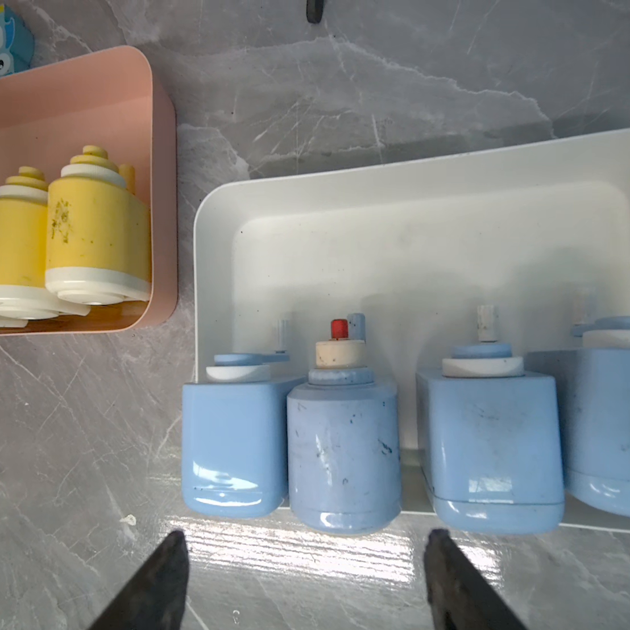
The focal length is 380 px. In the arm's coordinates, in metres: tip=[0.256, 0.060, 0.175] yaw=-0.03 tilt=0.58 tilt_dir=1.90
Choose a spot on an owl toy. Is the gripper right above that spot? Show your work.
Owl toy: pixel (2, 41)
Going straight down, the gripper lands at: (348, 471)
Error right in the image: about -0.300 m
Error up in the image: about 0.295 m
Image right, in the arm's axes = (cos(yaw), sin(yaw)) = (cos(-0.03), sin(-0.03)) = (1.000, -0.030)
Image up, in the arm's axes = (-sin(yaw), cos(yaw)) = (0.030, 1.000)
Move = error right * image right + error up * image up = -0.300 * (1.000, -0.030) + 0.295 * (0.030, 1.000) = (-0.291, 0.304) m
New position = tip + move = (0.256, 0.060) + (-0.291, 0.304) = (-0.035, 0.364) m
Distance to move = sqrt((-0.291)^2 + 0.304^2) = 0.421 m
Lined up (within 0.02 m)? 0.421 >= 0.02, so no
